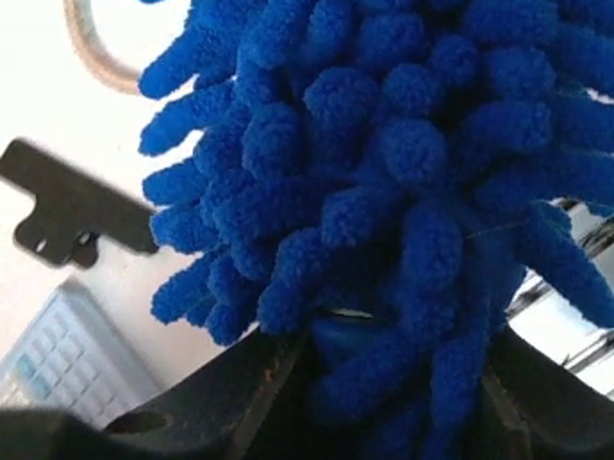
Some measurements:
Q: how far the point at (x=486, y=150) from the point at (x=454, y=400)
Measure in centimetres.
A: 3.7cm.
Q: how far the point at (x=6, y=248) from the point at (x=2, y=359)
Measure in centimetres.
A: 5.7cm.
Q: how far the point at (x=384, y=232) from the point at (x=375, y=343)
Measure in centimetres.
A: 1.7cm.
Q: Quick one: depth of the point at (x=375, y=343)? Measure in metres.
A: 0.106m.
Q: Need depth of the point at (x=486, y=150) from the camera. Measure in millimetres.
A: 101mm.
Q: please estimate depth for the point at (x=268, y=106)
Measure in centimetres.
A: 10.8cm.
